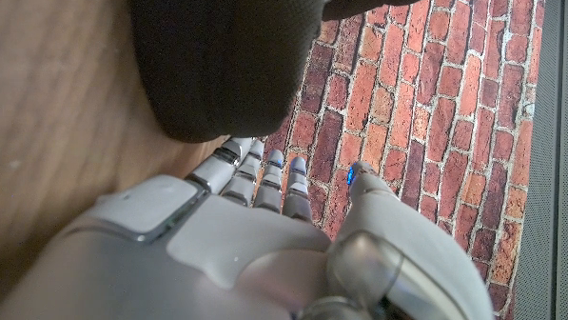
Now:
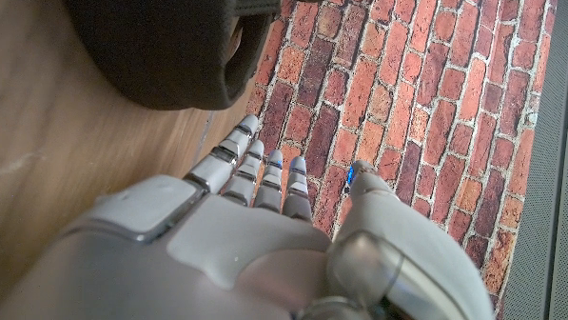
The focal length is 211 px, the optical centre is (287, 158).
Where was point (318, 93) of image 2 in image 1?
[321, 99]
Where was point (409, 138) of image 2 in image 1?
[412, 137]
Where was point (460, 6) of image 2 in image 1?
[452, 5]
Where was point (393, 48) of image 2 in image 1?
[391, 50]
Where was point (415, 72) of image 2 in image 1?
[413, 72]
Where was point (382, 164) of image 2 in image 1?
[388, 164]
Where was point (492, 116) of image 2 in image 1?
[490, 110]
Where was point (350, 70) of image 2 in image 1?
[351, 75]
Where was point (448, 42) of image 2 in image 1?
[443, 41]
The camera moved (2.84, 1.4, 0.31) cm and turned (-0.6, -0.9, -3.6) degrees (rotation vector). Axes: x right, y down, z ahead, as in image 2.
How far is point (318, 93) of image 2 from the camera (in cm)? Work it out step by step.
In image 1: (321, 99)
Lens distortion: small
Corrected for the turn = (321, 99) rotated by (0.6, 0.9, 3.6) degrees = (328, 99)
Parallax in x = 328 − 318 = 10 px
Pixels from centre = 328 − 287 = 41 px
Depth = (focal length × move right − pixels from centre × move ahead) ÷ parallax = (211 × 2.84 − 41 × 0.31) ÷ 10 = (599.24 − 12.71) ÷ 10 = 586.53 ÷ 10 = 58.7 cm
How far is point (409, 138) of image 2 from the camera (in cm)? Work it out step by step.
In image 1: (412, 137)
Lens distortion: small
Corrected for the turn = (412, 137) rotated by (0.6, 0.9, 3.6) degrees = (418, 143)
Parallax in x = 418 − 409 = 9 px, too small to triangulate
Depth ≈ 62.4 cm
